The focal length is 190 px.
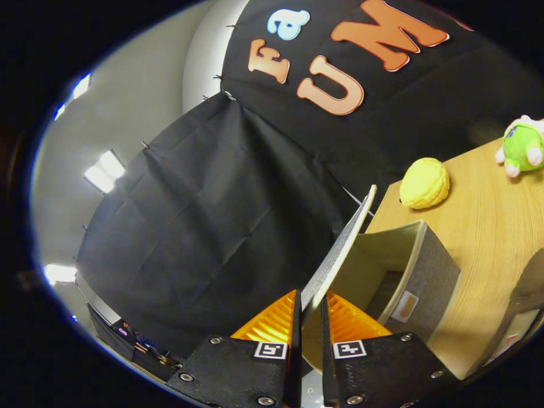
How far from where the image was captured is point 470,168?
12.06 inches

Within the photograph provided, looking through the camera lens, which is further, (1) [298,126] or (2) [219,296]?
(1) [298,126]

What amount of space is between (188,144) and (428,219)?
123.7 centimetres

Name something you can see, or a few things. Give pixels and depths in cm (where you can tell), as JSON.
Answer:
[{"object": "wooden table", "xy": [504, 227]}, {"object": "yellow plush toy", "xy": [424, 183], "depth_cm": 36.5}, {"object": "lid", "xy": [341, 250]}, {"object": "green plush toy", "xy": [523, 146]}, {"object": "storage box", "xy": [419, 267], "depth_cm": 15.2}]

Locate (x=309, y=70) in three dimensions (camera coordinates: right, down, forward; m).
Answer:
(0.126, -0.704, 0.663)

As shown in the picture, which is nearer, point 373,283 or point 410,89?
point 373,283

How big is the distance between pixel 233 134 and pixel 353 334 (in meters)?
1.224

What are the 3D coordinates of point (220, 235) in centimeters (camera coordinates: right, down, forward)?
(-26.1, 17.4, 91.8)

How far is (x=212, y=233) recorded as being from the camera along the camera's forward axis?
3.006ft

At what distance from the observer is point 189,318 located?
0.756 metres

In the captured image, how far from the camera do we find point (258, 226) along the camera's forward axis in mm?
945

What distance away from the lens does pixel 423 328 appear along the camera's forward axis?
135 mm

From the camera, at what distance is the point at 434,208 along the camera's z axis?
14.79 inches

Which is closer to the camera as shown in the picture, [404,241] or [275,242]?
[404,241]

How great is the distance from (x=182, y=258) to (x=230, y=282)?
27.2 centimetres

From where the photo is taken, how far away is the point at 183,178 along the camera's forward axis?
980mm

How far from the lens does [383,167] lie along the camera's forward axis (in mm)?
817

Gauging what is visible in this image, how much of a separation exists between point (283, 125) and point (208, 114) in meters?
0.568
